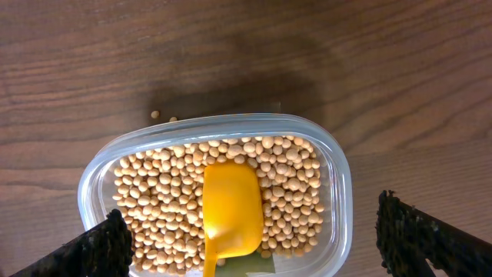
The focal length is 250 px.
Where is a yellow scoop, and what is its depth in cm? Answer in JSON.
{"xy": [233, 214], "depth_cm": 15.1}
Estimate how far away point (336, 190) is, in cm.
15.0
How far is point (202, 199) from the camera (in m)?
0.165
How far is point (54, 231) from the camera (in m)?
0.231
